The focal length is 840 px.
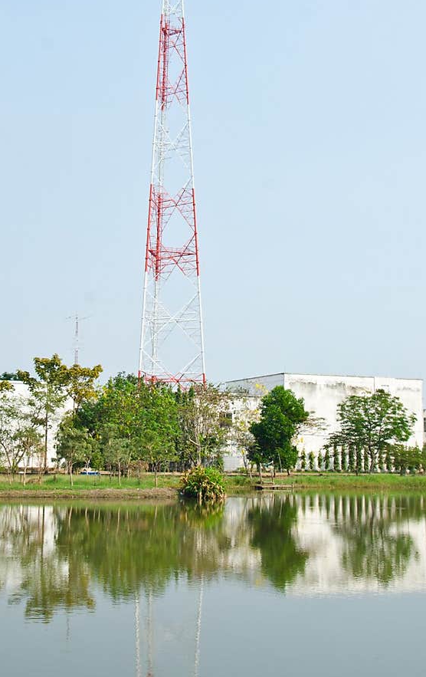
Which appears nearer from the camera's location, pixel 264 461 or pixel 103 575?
pixel 103 575

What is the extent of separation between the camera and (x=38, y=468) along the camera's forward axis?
4619 centimetres

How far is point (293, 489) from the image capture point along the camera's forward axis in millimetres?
49510

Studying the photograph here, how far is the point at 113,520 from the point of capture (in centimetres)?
2797

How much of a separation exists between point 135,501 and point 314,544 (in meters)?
13.3

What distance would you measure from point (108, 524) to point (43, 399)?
1363cm

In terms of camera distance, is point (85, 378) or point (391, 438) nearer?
point (85, 378)

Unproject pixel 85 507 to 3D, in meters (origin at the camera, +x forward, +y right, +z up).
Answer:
(32.52, -4.91, -6.49)

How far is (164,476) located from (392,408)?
1974 centimetres

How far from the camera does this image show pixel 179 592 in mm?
16076

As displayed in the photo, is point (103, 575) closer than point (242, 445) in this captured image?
Yes

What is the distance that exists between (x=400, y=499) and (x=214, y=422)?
35.3 ft

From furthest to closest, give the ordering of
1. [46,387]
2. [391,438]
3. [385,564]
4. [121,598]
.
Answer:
[391,438] > [46,387] > [385,564] > [121,598]

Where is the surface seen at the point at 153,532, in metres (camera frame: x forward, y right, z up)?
(25.16, -1.77, -5.70)

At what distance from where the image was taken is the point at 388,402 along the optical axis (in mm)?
58242

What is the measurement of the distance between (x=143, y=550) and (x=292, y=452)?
107ft

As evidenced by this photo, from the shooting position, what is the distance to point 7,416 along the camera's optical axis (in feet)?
133

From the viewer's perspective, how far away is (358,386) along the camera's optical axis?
66226 mm

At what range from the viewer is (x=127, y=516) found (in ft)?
98.0

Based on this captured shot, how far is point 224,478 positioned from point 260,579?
2668 cm

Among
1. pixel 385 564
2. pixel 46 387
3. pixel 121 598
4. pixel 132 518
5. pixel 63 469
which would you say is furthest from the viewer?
pixel 63 469

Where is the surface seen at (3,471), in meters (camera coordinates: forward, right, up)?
(44.65, -11.13, -7.09)

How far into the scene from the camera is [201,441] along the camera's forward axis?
4725cm
